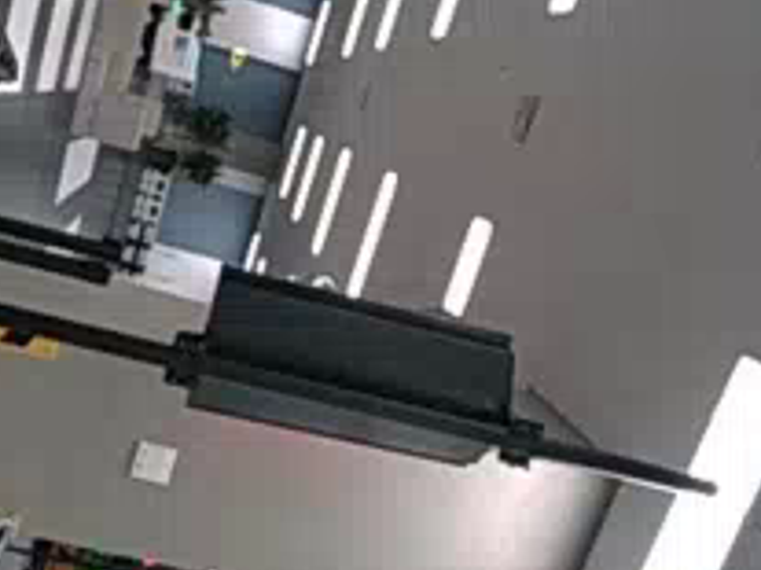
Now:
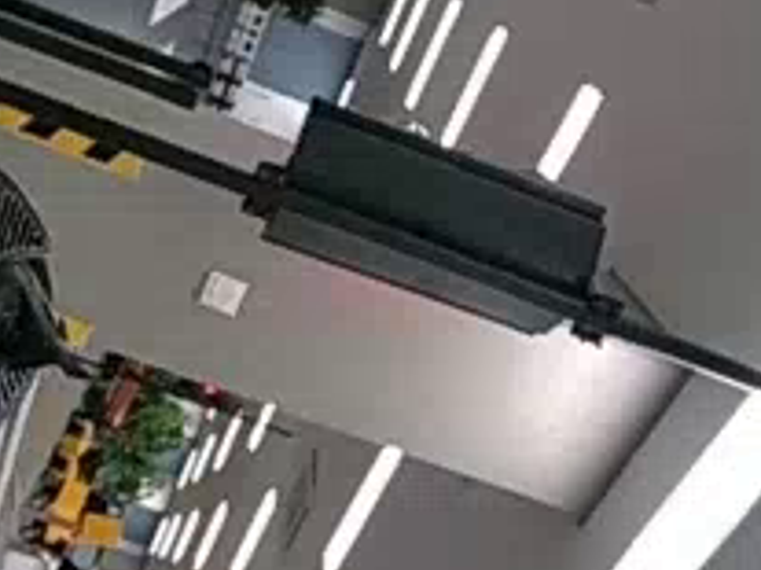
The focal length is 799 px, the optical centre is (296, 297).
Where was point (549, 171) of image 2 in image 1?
[454, 304]
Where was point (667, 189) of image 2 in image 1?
[565, 307]
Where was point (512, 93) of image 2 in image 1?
[410, 232]
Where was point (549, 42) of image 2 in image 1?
[438, 184]
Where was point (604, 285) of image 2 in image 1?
[525, 407]
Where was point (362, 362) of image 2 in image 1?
[301, 515]
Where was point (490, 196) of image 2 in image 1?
[402, 339]
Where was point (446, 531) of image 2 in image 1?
out of view
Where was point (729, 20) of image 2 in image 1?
[591, 150]
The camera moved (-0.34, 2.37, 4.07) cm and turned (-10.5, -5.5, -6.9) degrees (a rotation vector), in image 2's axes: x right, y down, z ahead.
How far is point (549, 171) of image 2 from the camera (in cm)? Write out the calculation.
In image 1: (454, 304)
Lens distortion: small
Without the rotation = (454, 304) rotated by (10.5, 5.5, 6.9) degrees = (545, 179)
Disparity in y = 179 - 171 = 8 px, too small to triangulate
Depth ~ 427.5 cm
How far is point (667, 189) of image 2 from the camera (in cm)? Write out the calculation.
In image 1: (565, 307)
Lens distortion: small
Without the rotation = (565, 307) rotated by (10.5, 5.5, 6.9) degrees = (663, 196)
Disparity in y = 196 - 189 = 7 px, too small to triangulate
Depth ~ 312.3 cm
